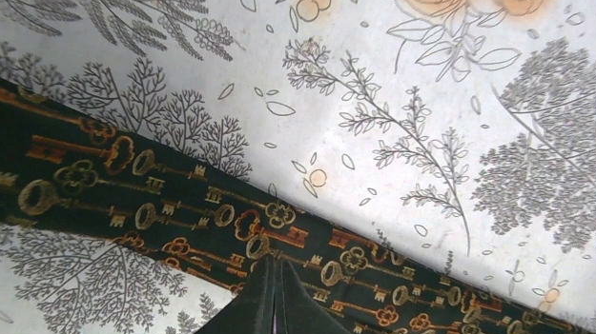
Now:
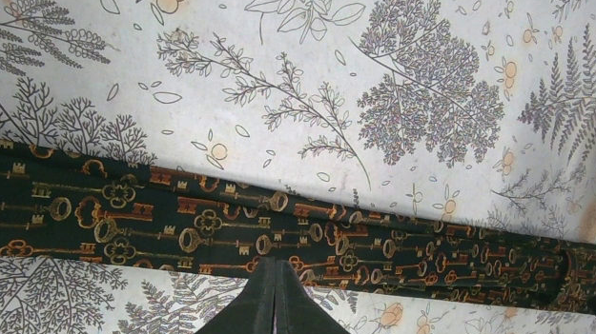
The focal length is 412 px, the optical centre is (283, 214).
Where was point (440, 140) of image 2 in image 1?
[562, 219]
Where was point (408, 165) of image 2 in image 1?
[518, 238]
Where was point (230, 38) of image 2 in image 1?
[363, 60]
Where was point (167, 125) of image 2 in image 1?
[272, 137]
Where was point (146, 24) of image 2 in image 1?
[279, 27]
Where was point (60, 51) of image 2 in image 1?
[186, 39]
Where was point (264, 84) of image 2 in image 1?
[385, 116]
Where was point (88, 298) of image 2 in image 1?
[144, 296]
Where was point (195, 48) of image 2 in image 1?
[324, 63]
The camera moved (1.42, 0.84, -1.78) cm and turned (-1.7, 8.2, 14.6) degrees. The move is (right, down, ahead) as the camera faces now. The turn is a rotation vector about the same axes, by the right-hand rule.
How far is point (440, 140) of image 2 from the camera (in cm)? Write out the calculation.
Same point in image 1: (562, 219)
Lens distortion: small
Without the rotation = (562, 219) rotated by (1.7, -8.2, -14.6) degrees = (476, 149)
Shift in x = 476 − 440 = 36 px
Pixels from centre = 476 − 283 = 193 px
Depth = (focal length × move right − pixels from centre × move ahead) / shift = (412 × 1.42 − 193 × (-1.78)) / 36 = (585.04 − (-343.54)) / 36 = 928.58 / 36 = 25.8 cm
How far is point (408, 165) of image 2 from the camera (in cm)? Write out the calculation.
Same point in image 1: (518, 238)
Lens distortion: small
Without the rotation = (518, 238) rotated by (1.7, -8.2, -14.6) degrees = (443, 176)
Shift in x = 443 − 408 = 35 px
Pixels from centre = 443 − 283 = 160 px
Depth = (focal length × move right − pixels from centre × move ahead) / shift = (412 × 1.42 − 160 × (-1.78)) / 35 = (585.04 − (-284.8)) / 35 = 869.84 / 35 = 24.9 cm
